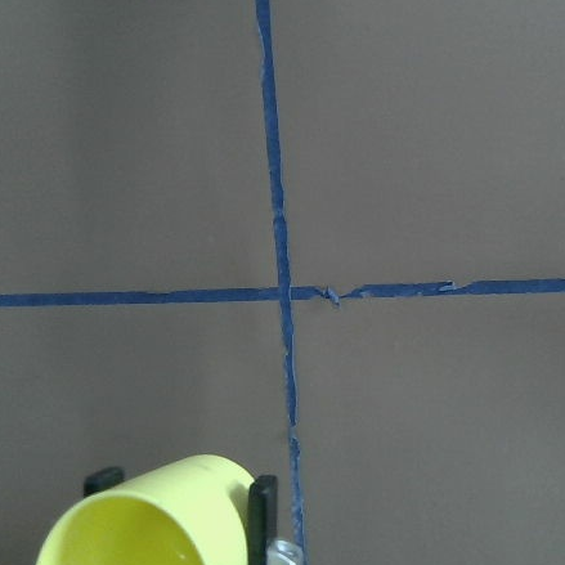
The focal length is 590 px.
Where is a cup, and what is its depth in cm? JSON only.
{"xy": [147, 520], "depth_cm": 26.4}
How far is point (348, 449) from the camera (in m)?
0.456
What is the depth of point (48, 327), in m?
0.476
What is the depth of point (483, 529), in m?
0.450
